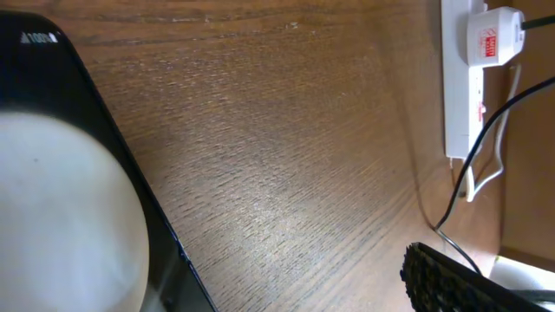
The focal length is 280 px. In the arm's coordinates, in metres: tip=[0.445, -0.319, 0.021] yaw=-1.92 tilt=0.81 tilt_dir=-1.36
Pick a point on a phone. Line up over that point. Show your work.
Phone: pixel (52, 217)
Going straight down, the gripper lands at: (219, 229)
Offset right in the picture ≈ -0.058 m
Offset up in the picture ≈ 0.018 m
Picture right, in the arm's axes = (cos(yaw), sin(yaw)) = (cos(-1.92), sin(-1.92)) = (-0.342, -0.940)
Picture up, in the arm's axes = (-sin(yaw), cos(yaw)) = (0.940, -0.342)
Move = offset right × picture right + offset up × picture up = -0.058 × (-0.342, -0.940) + 0.018 × (0.940, -0.342) = (0.037, 0.048) m
New position = tip + move = (0.445, -0.319) + (0.037, 0.048) = (0.482, -0.271) m
Length of the move = √(0.037² + 0.048²) = 0.061 m
Already lined up (within 0.02 m)? 0.061 ≥ 0.02, so no
